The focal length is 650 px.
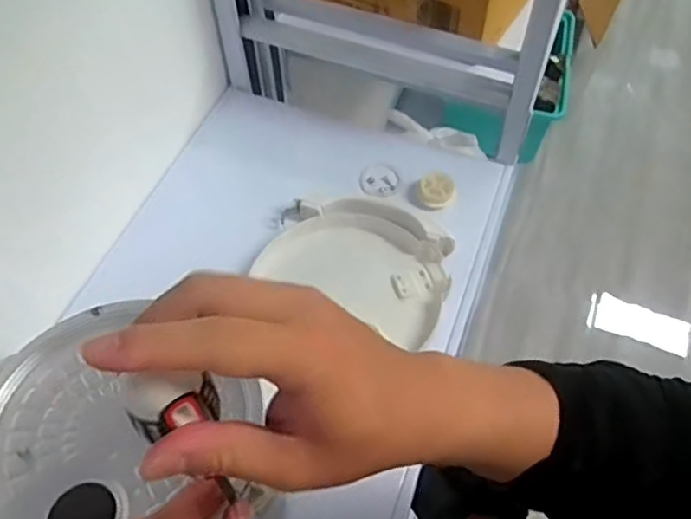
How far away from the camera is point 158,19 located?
75.6 cm

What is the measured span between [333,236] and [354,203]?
0.049 m

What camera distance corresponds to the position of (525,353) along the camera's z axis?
1813 millimetres

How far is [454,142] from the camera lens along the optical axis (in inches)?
65.10

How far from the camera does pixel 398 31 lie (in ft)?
2.911

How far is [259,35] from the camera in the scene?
88.4cm

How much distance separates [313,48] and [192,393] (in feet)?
2.288

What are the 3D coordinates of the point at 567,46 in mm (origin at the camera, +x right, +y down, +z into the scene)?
(670, -640, 1879)

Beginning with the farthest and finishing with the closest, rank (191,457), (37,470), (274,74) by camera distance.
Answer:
(274,74) → (37,470) → (191,457)

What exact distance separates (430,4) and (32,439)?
2.367 feet

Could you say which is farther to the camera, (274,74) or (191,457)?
(274,74)

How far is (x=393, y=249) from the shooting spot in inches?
29.68

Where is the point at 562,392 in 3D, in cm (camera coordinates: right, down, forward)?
(12.0, 7.3, 35.4)

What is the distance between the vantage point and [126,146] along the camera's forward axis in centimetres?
77.7

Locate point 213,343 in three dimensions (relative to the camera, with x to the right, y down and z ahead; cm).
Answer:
(-4.9, 3.1, 25.4)

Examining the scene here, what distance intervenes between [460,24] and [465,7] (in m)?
0.032

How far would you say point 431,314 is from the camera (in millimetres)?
713

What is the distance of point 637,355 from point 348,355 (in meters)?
2.046

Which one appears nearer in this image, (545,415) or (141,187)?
(545,415)

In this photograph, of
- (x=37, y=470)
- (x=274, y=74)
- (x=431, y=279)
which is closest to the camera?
(x=37, y=470)

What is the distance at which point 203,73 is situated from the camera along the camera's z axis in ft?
2.812

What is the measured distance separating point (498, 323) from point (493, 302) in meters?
0.061

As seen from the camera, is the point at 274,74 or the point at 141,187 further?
the point at 274,74
